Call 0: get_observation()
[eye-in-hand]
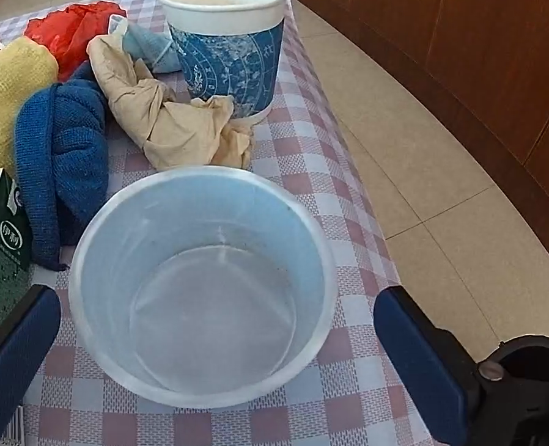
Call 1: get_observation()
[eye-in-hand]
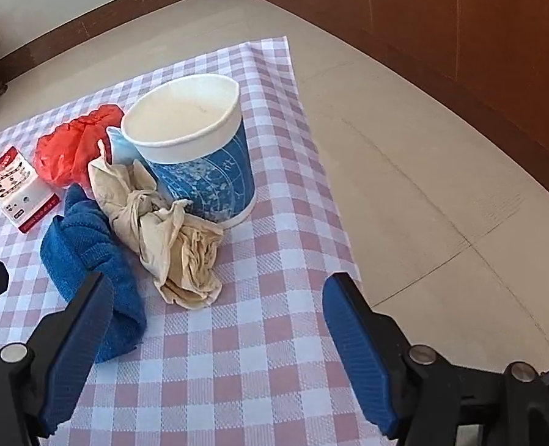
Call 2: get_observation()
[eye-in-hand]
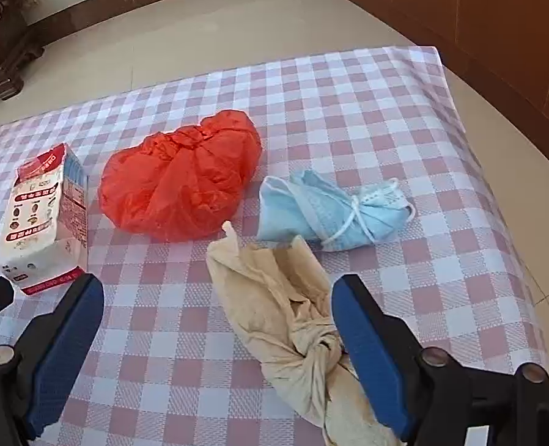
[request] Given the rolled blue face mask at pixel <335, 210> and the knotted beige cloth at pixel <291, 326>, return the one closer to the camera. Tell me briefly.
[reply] The closer one is the knotted beige cloth.
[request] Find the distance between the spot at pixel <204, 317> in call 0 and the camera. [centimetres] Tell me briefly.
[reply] Looks like 15.5 cm.
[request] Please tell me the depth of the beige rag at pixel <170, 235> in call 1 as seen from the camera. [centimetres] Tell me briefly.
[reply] The depth is 20.3 cm.
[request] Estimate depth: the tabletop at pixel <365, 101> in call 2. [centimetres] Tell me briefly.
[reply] 27.4 cm.
